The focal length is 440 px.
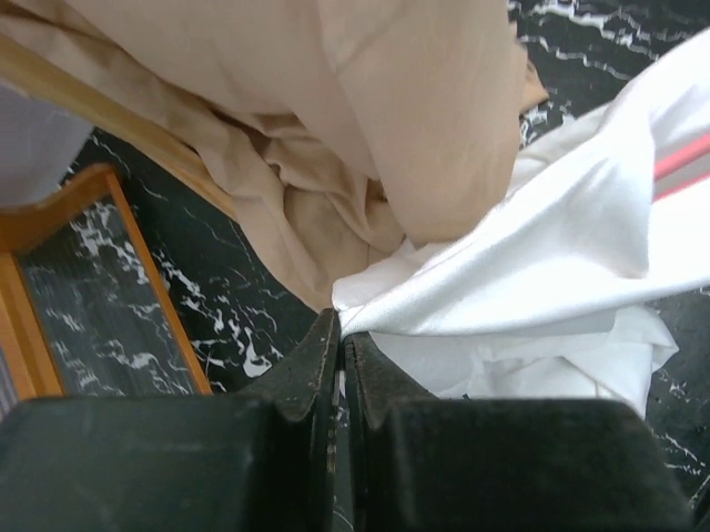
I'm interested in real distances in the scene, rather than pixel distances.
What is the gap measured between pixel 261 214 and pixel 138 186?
21.4 centimetres

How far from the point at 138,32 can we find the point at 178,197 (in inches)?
11.51

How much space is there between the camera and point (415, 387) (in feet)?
0.266

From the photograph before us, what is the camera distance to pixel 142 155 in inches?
19.70

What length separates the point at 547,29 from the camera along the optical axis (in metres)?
0.397

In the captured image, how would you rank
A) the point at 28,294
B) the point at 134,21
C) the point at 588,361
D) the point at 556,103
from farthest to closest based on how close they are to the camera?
the point at 28,294, the point at 556,103, the point at 588,361, the point at 134,21

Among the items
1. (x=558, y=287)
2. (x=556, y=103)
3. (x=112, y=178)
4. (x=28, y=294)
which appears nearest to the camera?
(x=558, y=287)

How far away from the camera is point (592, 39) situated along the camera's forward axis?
386mm

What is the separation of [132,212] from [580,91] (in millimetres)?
462

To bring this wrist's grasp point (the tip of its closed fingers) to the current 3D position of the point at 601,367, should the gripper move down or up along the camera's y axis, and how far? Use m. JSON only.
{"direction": "down", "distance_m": 0.059}

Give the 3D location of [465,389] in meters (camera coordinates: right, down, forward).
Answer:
(0.099, 0.101, 0.365)

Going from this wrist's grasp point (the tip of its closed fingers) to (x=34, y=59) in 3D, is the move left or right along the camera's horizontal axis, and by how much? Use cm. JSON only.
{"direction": "left", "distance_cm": 15.9}

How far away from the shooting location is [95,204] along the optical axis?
0.506m

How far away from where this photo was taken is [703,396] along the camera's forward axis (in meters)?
0.338

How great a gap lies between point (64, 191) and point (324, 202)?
31.1 centimetres

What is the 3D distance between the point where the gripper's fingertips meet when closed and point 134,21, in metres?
0.169

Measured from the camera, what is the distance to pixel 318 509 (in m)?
0.072

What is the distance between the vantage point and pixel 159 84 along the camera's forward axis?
1.092ft

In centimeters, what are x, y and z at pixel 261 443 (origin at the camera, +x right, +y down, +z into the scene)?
(-0.7, 1.5, 3.7)

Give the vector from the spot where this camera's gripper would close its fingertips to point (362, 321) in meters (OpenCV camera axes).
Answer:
(0.006, -0.003, -0.019)

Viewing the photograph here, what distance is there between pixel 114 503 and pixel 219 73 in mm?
251

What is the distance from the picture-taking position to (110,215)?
500mm

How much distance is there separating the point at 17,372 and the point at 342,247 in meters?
0.272

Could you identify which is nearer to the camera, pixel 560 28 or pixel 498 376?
pixel 498 376

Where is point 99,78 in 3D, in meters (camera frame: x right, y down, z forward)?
(-0.184, -0.141, 0.319)

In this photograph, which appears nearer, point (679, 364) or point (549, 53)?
point (679, 364)

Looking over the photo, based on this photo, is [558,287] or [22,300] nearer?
[558,287]
